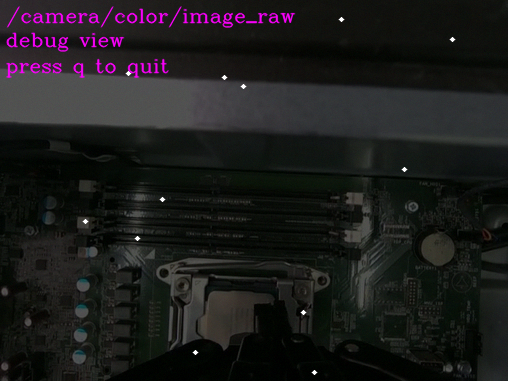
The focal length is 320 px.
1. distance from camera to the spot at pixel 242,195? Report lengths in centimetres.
~18.7cm
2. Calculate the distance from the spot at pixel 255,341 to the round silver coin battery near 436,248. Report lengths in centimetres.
~13.0cm
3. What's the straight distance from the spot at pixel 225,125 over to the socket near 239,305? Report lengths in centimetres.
~15.7cm
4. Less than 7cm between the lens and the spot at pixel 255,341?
no
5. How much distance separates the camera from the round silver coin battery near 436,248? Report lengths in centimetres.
~18.2cm
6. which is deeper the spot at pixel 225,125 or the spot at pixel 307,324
the spot at pixel 307,324
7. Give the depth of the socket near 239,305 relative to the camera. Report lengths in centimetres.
~17.9cm
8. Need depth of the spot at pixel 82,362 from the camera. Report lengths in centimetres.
~17.8cm
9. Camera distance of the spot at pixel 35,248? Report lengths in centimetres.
~18.8cm
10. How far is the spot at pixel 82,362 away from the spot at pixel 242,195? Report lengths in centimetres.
~13.3cm
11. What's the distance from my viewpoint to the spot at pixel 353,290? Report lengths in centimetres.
~18.7cm
